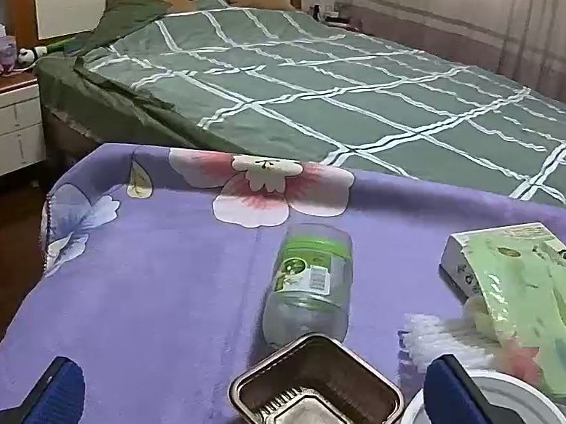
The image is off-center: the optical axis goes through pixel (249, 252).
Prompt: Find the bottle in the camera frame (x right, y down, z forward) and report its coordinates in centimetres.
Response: (3.2, 2.9, 24.0)

